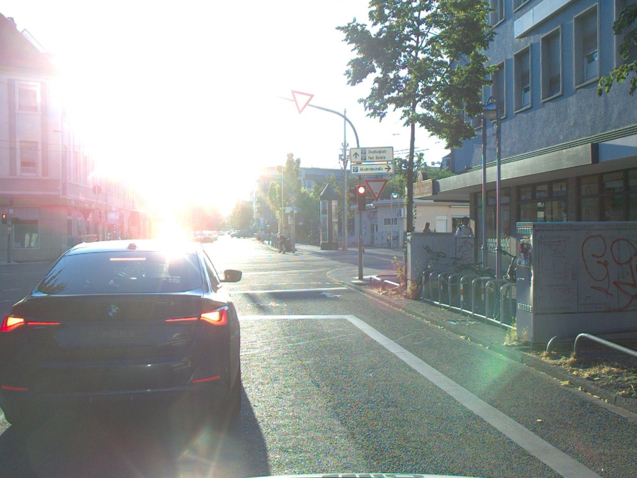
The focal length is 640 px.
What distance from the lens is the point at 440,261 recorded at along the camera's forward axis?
15031 millimetres

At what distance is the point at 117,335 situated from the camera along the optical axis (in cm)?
450

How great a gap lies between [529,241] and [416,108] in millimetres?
8698

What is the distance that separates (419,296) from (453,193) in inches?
398

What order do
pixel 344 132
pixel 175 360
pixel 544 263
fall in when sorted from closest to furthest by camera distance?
pixel 175 360, pixel 544 263, pixel 344 132

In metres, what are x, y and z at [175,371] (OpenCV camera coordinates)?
(-1.00, 0.88, 4.54)

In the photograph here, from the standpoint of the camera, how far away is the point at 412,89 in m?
16.2

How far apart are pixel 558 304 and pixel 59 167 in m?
38.2

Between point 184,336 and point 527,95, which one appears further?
point 527,95

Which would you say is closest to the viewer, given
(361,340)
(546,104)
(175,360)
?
(175,360)

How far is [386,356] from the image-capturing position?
26.9 ft

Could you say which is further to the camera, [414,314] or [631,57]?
[414,314]

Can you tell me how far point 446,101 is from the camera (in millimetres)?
16659

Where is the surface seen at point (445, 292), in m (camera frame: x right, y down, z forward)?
(2.98, 1.21, 14.98)

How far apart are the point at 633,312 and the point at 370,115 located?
347 inches

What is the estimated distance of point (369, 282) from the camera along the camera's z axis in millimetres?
20137

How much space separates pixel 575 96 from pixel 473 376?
1204cm

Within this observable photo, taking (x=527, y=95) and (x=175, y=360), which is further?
(x=527, y=95)

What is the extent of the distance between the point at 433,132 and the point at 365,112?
1.77 metres

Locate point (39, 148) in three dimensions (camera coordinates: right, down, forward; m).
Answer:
(-17.35, -5.36, 40.54)

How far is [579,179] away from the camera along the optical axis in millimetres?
16671

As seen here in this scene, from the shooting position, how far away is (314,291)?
58.2ft

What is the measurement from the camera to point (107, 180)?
55949mm
